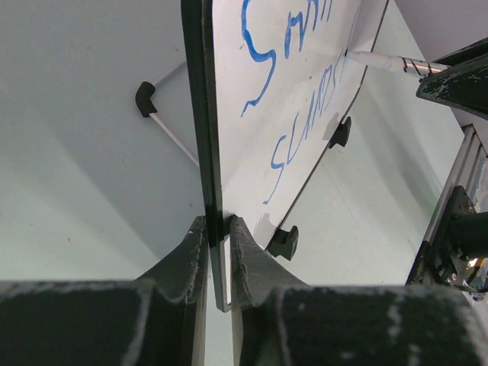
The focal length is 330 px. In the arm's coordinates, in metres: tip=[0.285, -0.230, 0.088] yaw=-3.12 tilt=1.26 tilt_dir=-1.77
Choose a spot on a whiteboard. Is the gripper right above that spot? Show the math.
Whiteboard: pixel (288, 81)
Going straight down, the gripper lands at: (150, 246)
Offset right in the picture ~ 0.013 m
Offset up in the picture ~ 0.060 m
Picture right, in the arm's axes = (cos(yaw), sin(yaw)) = (cos(-3.12), sin(-3.12)) = (-1.000, -0.022)
Picture up, in the arm's axes = (-sin(yaw), cos(yaw)) = (0.022, -1.000)
Move = offset right * picture right + offset up * picture up = 0.013 * (-1.000, -0.022) + 0.060 * (0.022, -1.000) = (-0.012, -0.060) m
Goal = tip + move = (0.285, -0.230) + (-0.012, -0.060) = (0.273, -0.290) m
Distance to move = sqrt((-0.012)**2 + (-0.060)**2) = 0.061 m
Lined up (within 0.02 m)? 0.061 >= 0.02, so no
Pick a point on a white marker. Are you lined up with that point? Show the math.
White marker: pixel (421, 69)
Going straight down, the gripper lands at: (150, 246)
Offset right in the picture ~ 0.126 m
Offset up in the picture ~ 0.108 m
Picture right, in the arm's axes = (cos(yaw), sin(yaw)) = (cos(-3.12), sin(-3.12)) = (-1.000, -0.022)
Picture up, in the arm's axes = (-sin(yaw), cos(yaw)) = (0.022, -1.000)
Move = offset right * picture right + offset up * picture up = 0.126 * (-1.000, -0.022) + 0.108 * (0.022, -1.000) = (-0.124, -0.111) m
Goal = tip + move = (0.285, -0.230) + (-0.124, -0.111) = (0.161, -0.341) m
Distance to move = sqrt((-0.124)**2 + (-0.111)**2) = 0.166 m
Lined up (within 0.02 m)? 0.166 >= 0.02, so no
